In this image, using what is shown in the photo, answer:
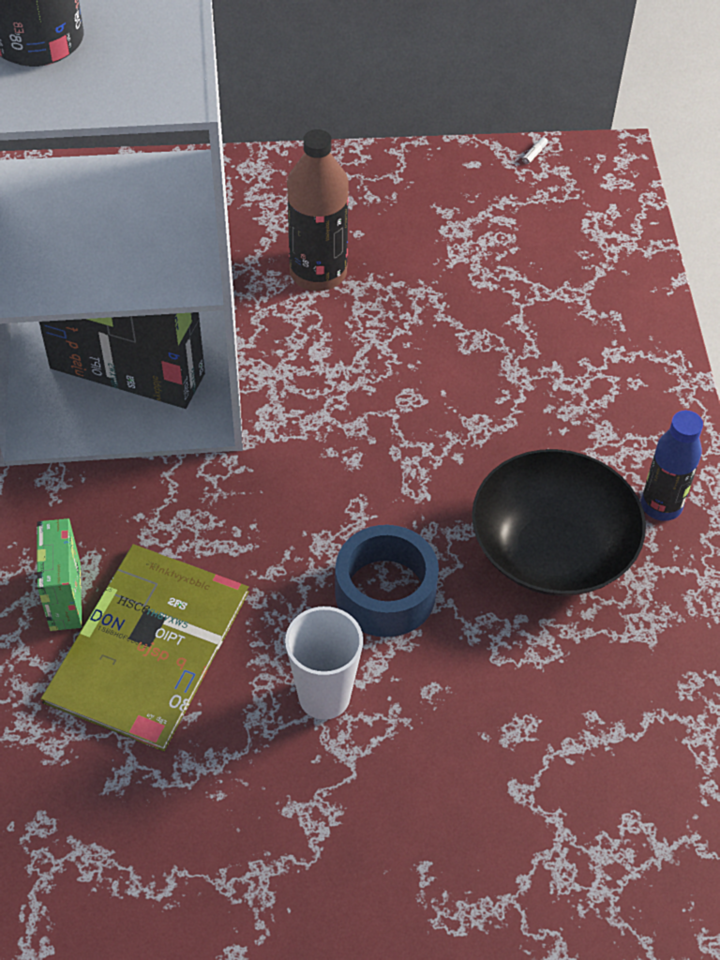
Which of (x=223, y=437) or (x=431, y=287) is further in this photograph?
(x=431, y=287)

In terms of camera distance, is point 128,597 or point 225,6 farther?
point 225,6

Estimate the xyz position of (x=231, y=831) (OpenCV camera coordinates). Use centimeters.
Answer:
(-11.6, 31.7, 137.5)

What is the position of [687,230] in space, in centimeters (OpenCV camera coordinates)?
(60.6, -46.2, 281.8)

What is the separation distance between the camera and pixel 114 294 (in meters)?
1.437

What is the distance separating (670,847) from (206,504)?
1.880 feet

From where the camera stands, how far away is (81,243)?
4.837 ft

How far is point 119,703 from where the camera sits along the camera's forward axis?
1.435 m

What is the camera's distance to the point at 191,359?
1610 mm

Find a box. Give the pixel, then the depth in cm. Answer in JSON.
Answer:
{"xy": [59, 575], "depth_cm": 143.0}

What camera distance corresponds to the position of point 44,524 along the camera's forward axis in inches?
57.59

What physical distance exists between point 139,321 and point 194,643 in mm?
333

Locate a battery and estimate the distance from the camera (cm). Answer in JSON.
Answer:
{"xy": [534, 150], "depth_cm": 188.1}

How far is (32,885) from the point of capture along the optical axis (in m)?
1.343

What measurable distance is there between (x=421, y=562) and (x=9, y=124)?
1.875 ft

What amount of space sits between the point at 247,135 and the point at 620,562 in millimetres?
934

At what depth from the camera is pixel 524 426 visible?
5.402 feet

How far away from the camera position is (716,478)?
1611mm

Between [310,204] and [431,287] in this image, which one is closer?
[310,204]
